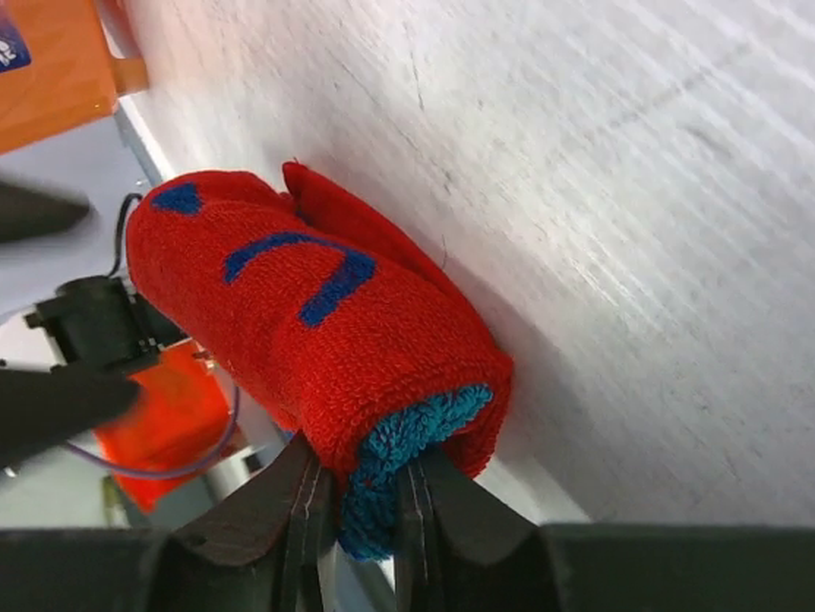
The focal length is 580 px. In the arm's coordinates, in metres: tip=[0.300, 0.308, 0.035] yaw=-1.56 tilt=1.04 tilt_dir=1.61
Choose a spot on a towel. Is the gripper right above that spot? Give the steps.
Towel: at (315, 300)
Spot straight below the gripper: (452, 374)
Error right in the picture: about -0.012 m
Error up in the picture: about 0.037 m
Picture right, in the arm's axes = (cos(yaw), sin(yaw)) = (cos(-1.56), sin(-1.56)) = (0.011, -1.000)
Picture up, in the arm's axes = (-sin(yaw), cos(yaw)) = (1.000, 0.011)
Move = error right * picture right + error up * picture up = -0.012 * (0.011, -1.000) + 0.037 * (1.000, 0.011) = (0.037, 0.012) m
New position = tip + move = (0.300, 0.308) + (0.037, 0.012) = (0.337, 0.320) m
Length of the move = sqrt(0.037^2 + 0.012^2) = 0.039 m
Lined up (within 0.02 m)? 0.039 >= 0.02, so no
